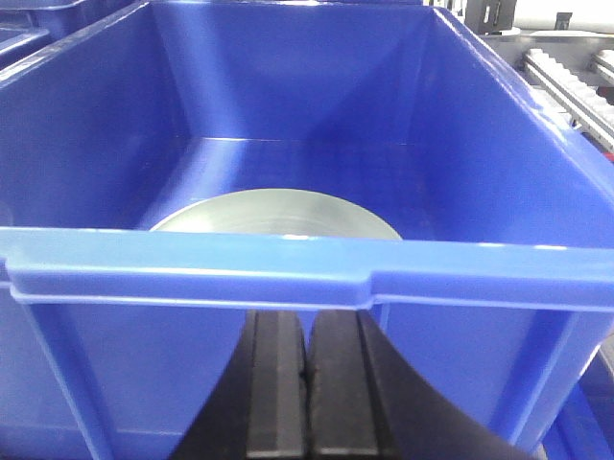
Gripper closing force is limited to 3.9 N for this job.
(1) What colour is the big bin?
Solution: Deep blue
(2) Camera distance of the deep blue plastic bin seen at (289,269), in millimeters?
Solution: 142
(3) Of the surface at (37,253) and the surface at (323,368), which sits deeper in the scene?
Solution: surface at (37,253)
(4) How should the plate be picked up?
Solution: Grip its rim gently and keep clear of the bin walls
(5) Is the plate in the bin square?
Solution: No, it's round
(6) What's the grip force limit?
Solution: The gripper's closing force is limited to 3.9 N.
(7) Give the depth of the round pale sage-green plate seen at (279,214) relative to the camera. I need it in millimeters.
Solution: 444
